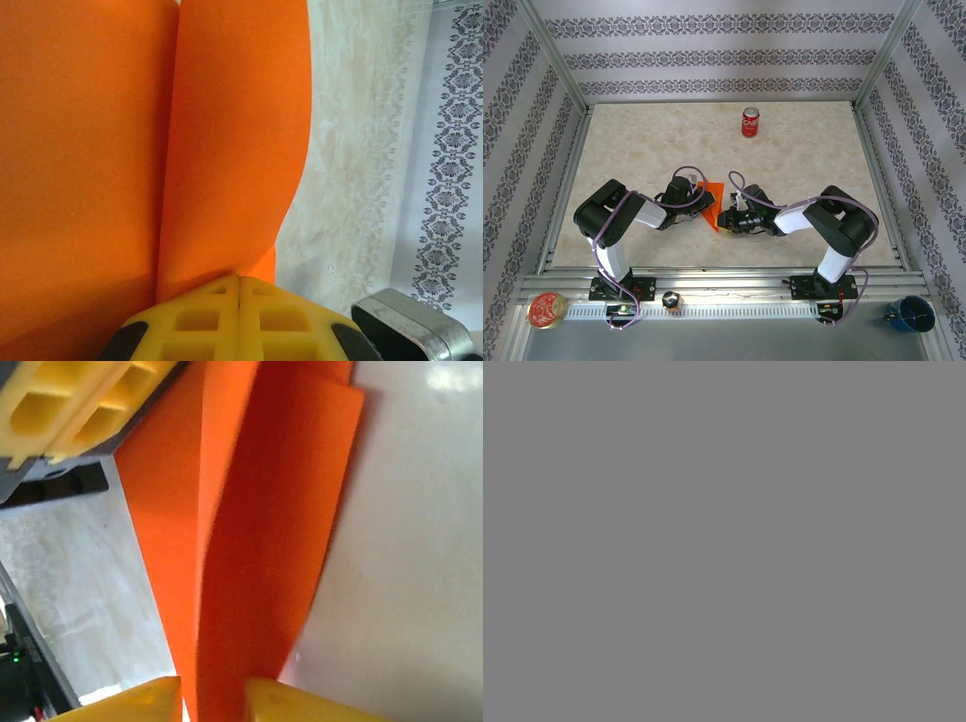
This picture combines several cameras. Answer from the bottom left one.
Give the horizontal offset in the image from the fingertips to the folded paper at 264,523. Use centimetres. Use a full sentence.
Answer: Laterally, the folded paper at 264,523 lies away from the gripper tips by 1.0 cm right.
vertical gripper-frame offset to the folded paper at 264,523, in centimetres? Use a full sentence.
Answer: Seen from the wrist camera, the folded paper at 264,523 sits off the gripper axis vertically, at 4.0 cm up.
